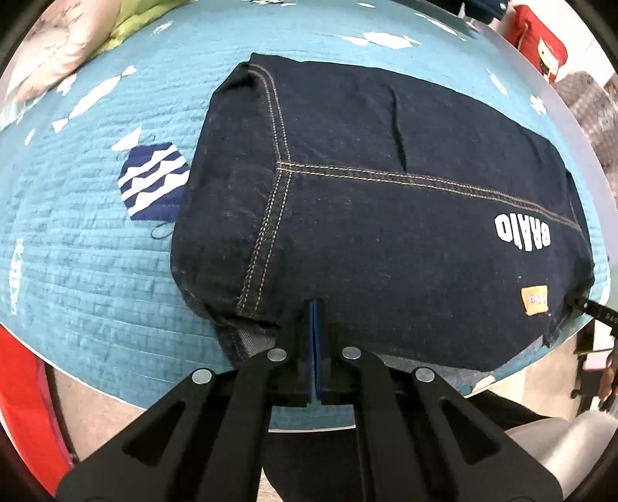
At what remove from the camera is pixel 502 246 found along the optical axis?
0.158 m

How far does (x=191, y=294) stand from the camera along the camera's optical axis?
0.485ft

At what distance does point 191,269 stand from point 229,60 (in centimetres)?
27.9

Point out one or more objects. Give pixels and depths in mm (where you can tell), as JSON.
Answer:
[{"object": "teal quilted bedspread", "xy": [85, 270]}, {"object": "dark navy denim garment", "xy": [386, 201], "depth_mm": 162}]

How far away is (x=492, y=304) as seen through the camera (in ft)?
0.479

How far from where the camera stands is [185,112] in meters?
0.203

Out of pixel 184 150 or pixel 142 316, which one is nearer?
pixel 142 316

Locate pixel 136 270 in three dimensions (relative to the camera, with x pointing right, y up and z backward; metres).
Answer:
(-0.144, -0.016, -0.161)

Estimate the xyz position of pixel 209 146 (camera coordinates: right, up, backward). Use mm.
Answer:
(-82, 86, -172)

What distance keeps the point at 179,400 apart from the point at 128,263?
6.35 inches

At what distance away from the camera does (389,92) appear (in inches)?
7.62

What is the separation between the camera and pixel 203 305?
0.483 feet

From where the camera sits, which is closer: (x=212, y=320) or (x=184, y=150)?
(x=212, y=320)

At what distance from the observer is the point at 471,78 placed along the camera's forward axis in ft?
0.946

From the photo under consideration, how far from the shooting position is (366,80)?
0.197m

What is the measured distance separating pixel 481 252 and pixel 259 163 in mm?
188

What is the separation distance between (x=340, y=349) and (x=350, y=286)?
0.224ft
